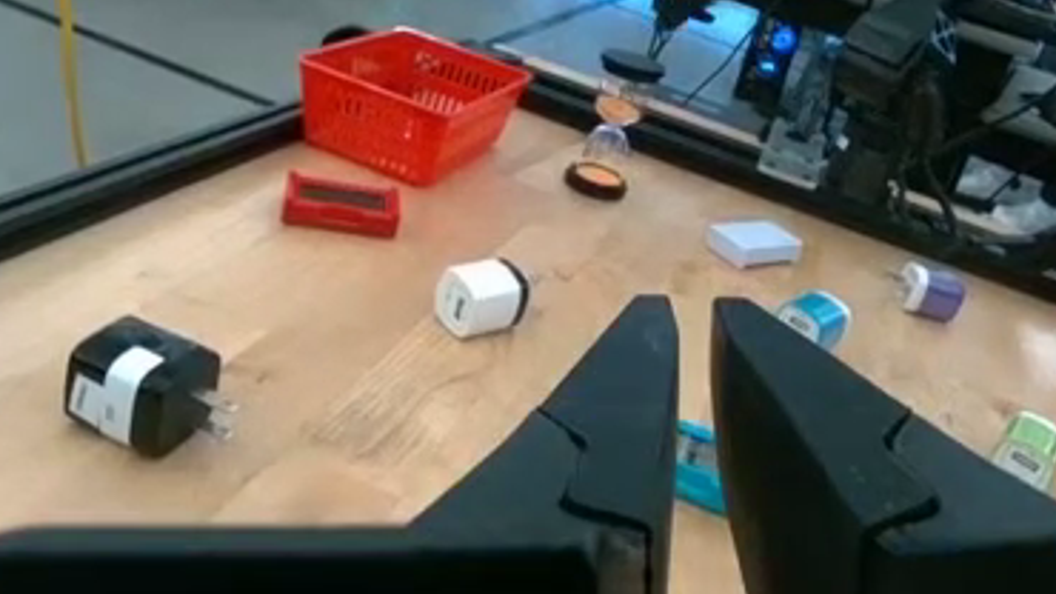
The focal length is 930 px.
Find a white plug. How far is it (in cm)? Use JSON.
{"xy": [478, 304], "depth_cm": 43.1}
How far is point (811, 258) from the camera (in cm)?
65.8
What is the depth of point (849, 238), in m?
0.72
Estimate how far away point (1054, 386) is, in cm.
57.4
